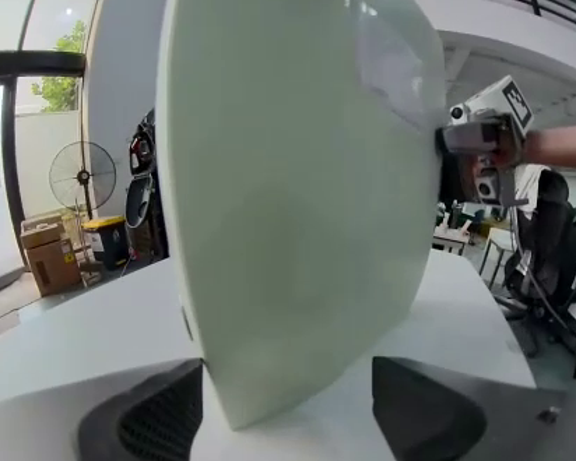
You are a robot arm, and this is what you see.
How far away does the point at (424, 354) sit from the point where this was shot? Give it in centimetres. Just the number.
16.6
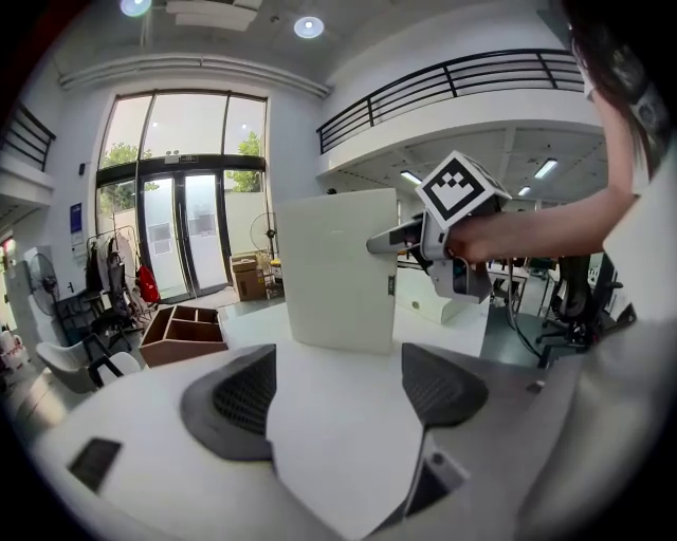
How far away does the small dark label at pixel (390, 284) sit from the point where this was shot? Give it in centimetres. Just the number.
26.5
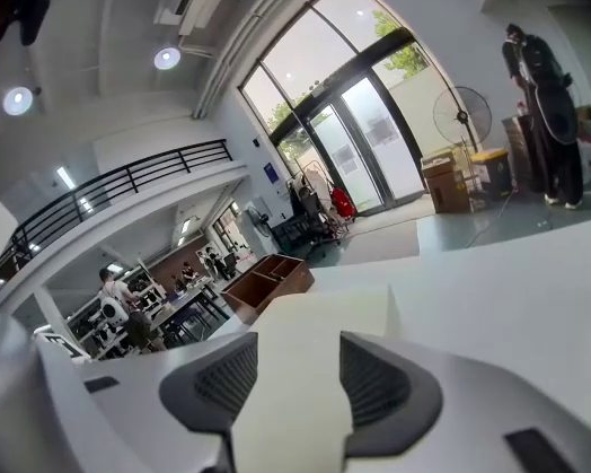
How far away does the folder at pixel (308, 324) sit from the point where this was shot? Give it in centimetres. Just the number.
22.4
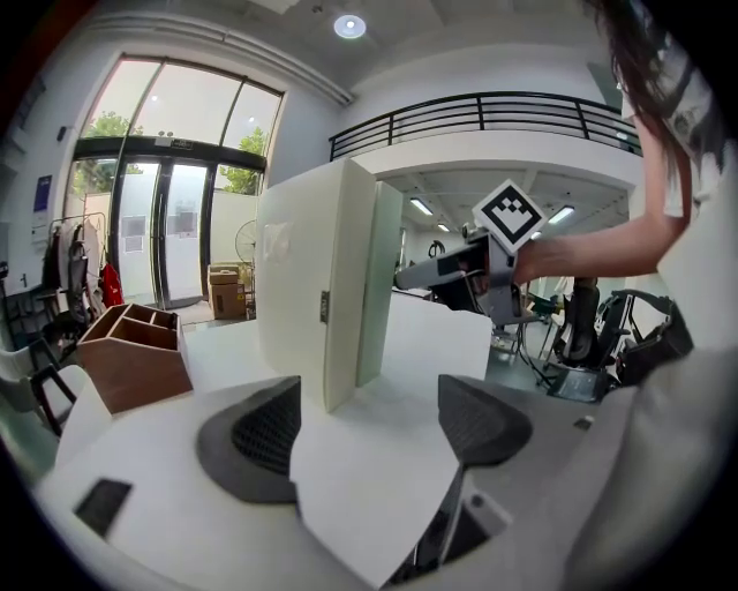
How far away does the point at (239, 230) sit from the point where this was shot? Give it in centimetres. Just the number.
252.0
